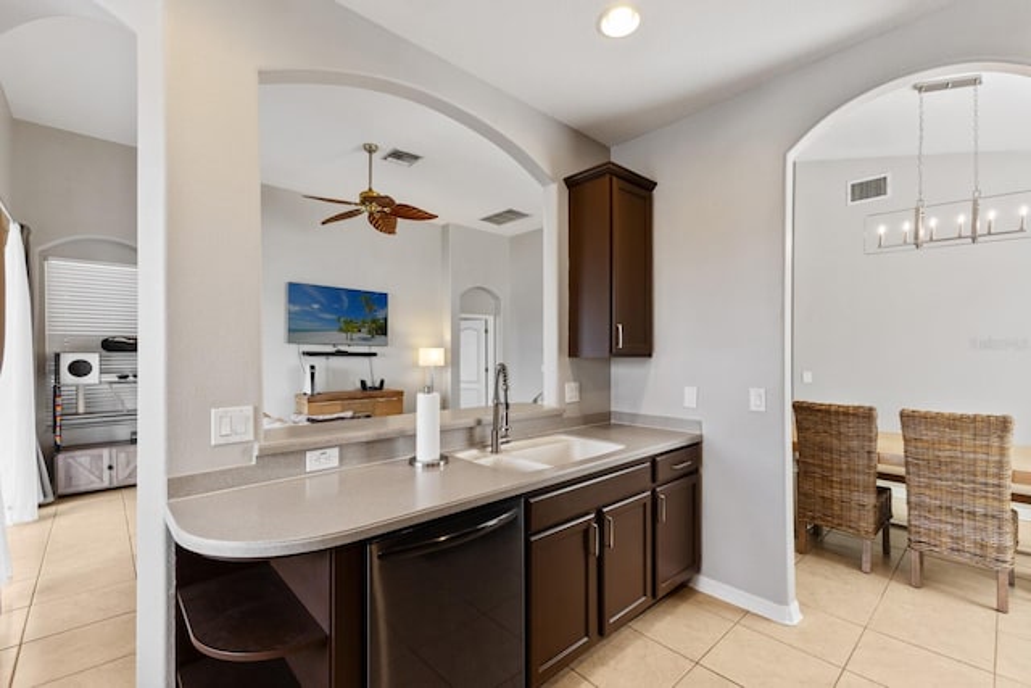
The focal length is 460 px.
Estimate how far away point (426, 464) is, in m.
1.990
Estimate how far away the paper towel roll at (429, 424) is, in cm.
199.6
